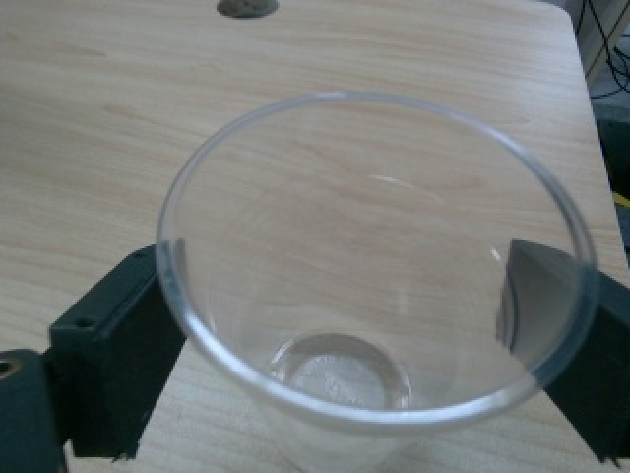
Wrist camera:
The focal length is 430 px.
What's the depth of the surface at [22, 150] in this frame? Roughly 0.224 m.
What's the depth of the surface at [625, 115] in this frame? Roughly 1.300 m.
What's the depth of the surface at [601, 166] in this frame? Roughly 0.225 m.
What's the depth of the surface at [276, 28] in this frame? Roughly 0.316 m.
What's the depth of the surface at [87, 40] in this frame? Roughly 0.301 m.
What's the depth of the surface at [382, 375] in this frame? Roughly 0.133 m.
